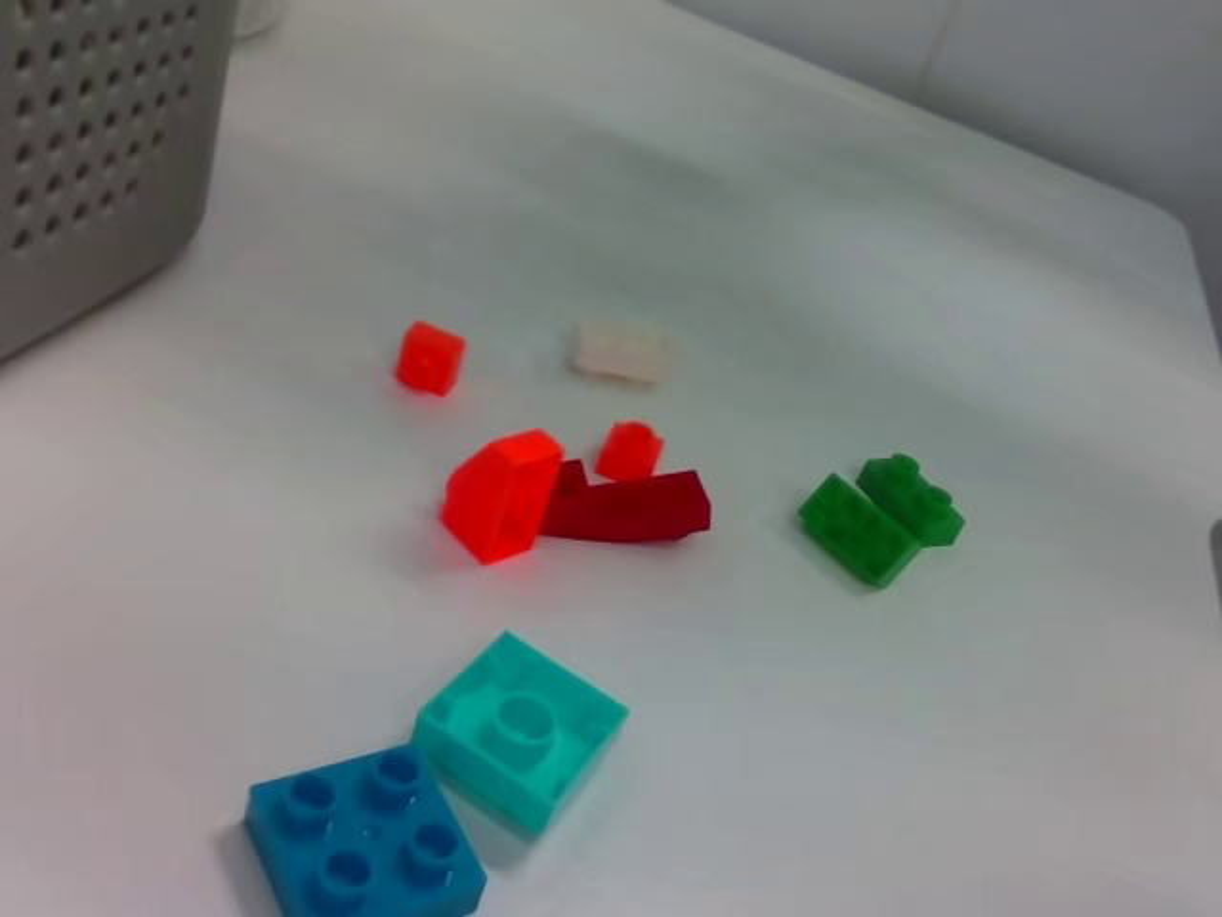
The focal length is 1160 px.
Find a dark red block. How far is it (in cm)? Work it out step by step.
Location: (663, 507)
Opposite edges: (550, 506), (709, 506)
Apparent span = 709 - 550 = 159 px
Actual span ≈ 4.3 cm
Distance = focal length · actual span / apparent span = 1160 · 4.3 / 159 = 31.4 cm
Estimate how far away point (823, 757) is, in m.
0.264
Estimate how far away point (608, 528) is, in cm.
29.9
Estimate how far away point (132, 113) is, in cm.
28.7
